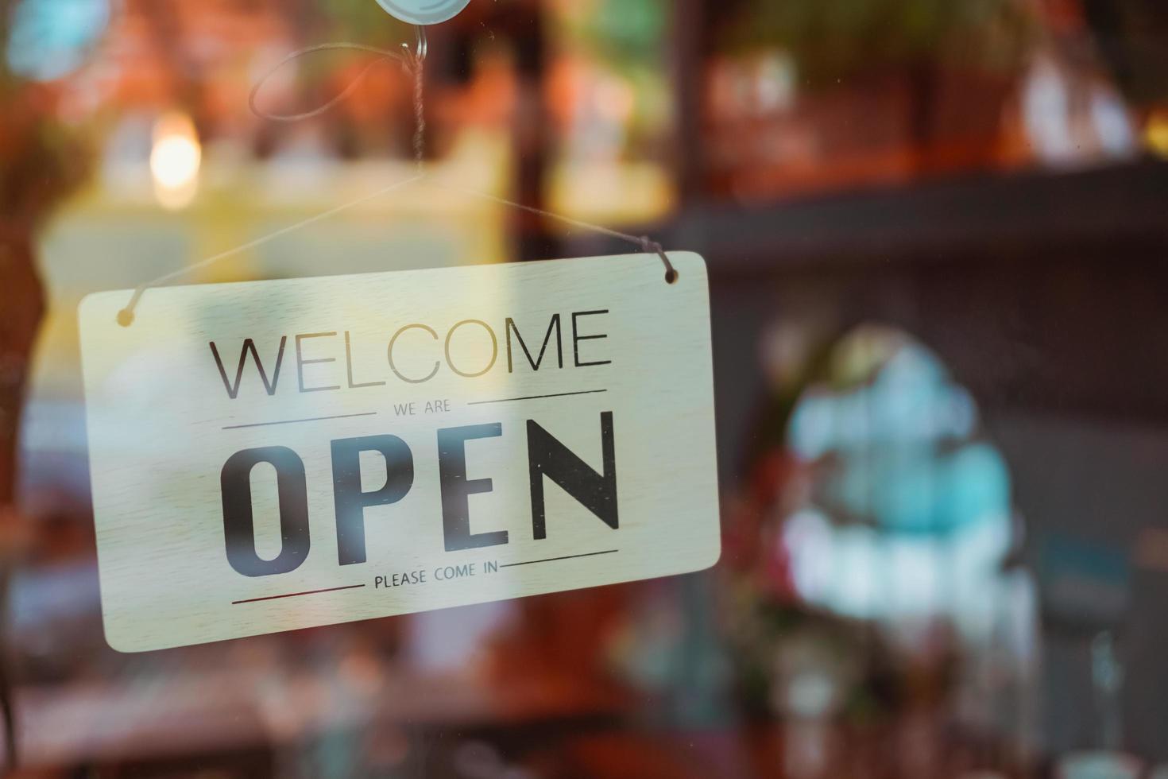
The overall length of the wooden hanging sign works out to 245 millimetres.
